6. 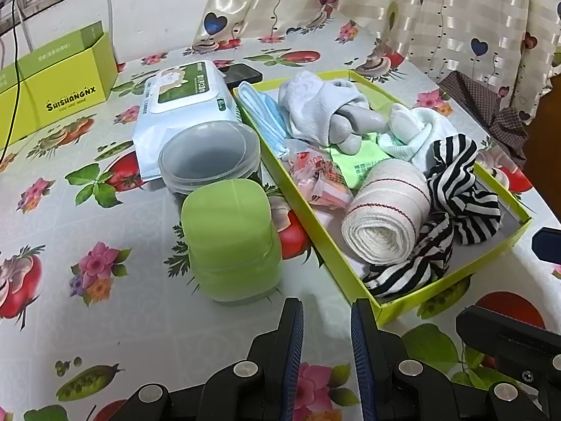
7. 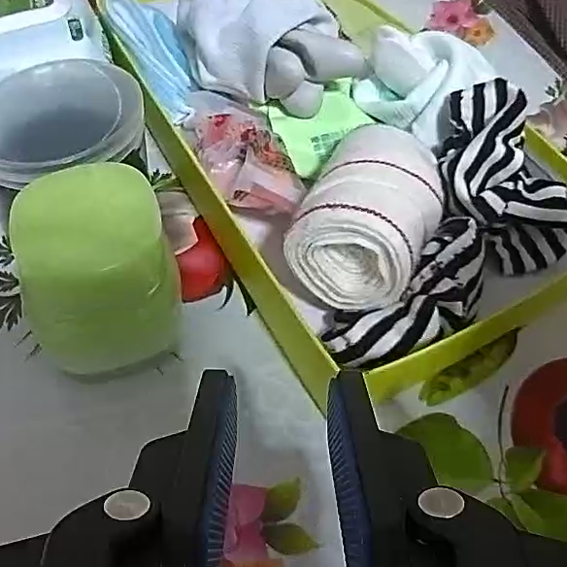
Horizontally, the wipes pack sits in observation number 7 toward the left.
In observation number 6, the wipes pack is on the left.
